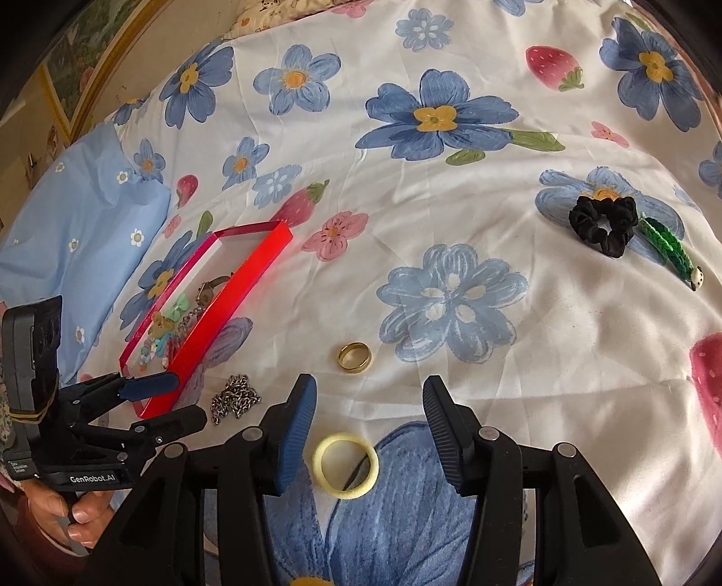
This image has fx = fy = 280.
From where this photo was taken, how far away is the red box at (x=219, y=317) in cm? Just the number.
26.9

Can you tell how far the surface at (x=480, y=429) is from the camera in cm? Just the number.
7.7

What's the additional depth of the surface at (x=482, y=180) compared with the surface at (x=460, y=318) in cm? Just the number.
8.4

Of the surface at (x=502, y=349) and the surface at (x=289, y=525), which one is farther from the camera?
surface at (x=502, y=349)

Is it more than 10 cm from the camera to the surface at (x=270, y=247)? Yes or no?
Yes

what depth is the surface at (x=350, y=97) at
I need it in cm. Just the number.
42.1

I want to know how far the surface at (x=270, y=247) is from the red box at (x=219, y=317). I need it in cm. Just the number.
10.3

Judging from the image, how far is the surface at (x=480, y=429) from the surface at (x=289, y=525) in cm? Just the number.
12.0

